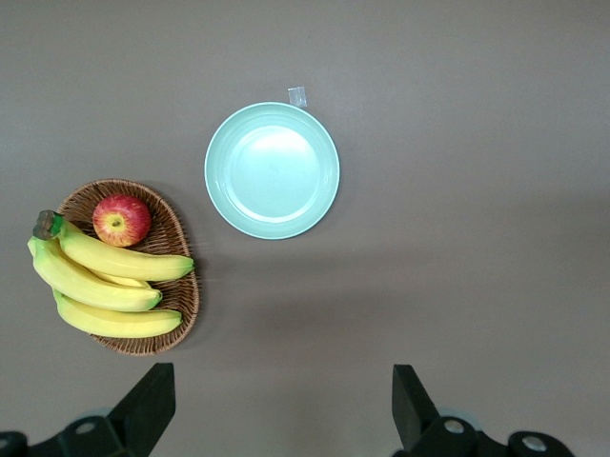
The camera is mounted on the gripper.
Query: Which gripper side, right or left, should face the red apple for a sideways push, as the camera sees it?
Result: left
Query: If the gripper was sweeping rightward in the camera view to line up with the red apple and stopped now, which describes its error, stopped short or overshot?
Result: overshot
